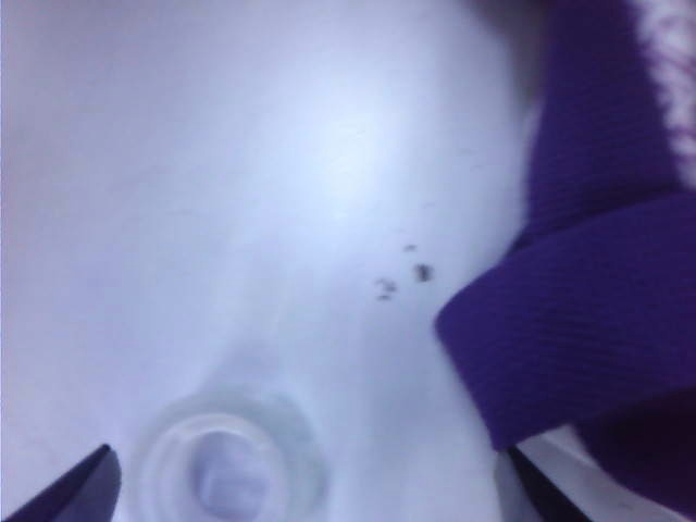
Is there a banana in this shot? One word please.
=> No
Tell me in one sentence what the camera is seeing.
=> A blurry close-up of a pale surface with a few dark specks, dark purple ribbed fabric on the right, a pale translucent round object at the lower left, and dark gripper tips at the bottom edge.
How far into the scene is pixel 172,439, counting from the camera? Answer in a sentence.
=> From where the picture was taken, pixel 172,439 is about 142 millimetres away.
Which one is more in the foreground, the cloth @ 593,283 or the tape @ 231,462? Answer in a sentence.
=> Measured from the camera, the closer of the cloth @ 593,283 and the tape @ 231,462 is the cloth.
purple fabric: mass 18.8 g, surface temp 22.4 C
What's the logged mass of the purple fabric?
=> 18.8 g
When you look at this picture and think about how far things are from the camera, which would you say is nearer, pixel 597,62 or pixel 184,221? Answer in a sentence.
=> In this photo, of pixel 597,62 and pixel 184,221, the one closer to the camera is pixel 597,62.
